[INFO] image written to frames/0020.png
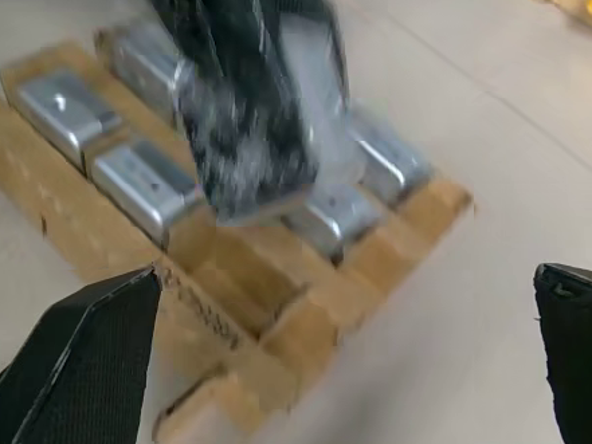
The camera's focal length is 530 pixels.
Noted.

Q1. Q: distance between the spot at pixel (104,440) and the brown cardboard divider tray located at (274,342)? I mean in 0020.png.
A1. 12.6 centimeters

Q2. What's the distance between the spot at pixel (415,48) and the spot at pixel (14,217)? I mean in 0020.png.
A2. 30.1 centimeters

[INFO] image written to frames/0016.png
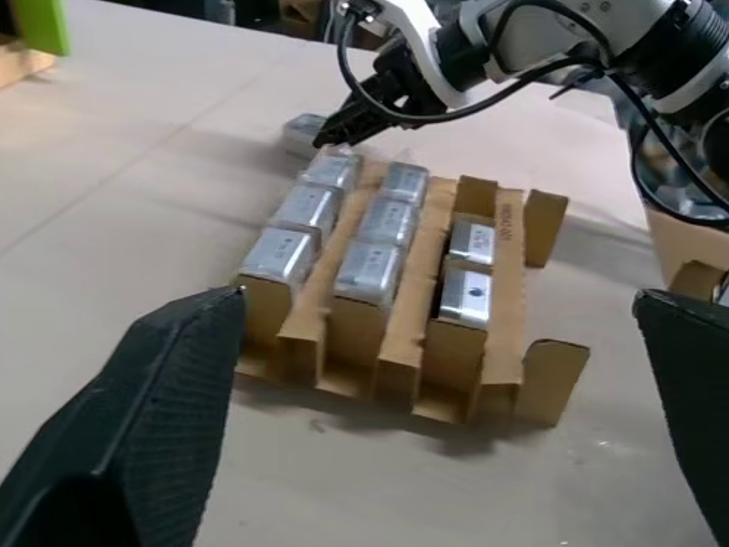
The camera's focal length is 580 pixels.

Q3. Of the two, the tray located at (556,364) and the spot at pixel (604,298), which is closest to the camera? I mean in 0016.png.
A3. the tray located at (556,364)

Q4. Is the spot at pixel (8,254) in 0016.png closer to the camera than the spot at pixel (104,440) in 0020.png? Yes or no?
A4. no

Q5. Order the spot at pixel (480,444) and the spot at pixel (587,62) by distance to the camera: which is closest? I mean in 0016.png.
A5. the spot at pixel (480,444)

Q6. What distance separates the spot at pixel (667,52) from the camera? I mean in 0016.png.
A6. 33.6 centimeters

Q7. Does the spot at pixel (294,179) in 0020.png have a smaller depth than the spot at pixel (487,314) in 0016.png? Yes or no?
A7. yes

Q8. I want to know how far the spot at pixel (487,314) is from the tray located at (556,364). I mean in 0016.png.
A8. 3.6 centimeters

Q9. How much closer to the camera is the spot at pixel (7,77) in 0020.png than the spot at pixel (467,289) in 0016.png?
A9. 4.8 centimeters

